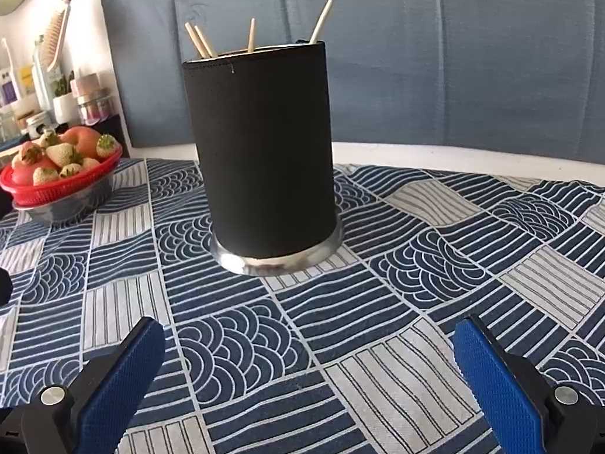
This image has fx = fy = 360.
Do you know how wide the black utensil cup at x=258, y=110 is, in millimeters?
98 mm
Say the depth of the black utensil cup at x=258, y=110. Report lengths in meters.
0.219 m
